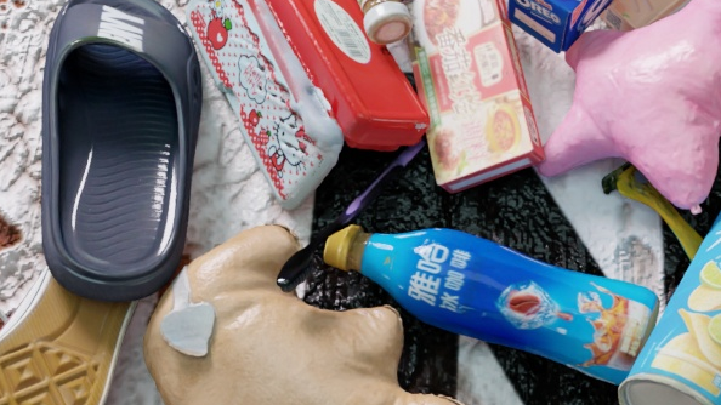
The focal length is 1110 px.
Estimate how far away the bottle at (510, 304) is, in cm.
72.7
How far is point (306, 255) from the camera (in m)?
0.74
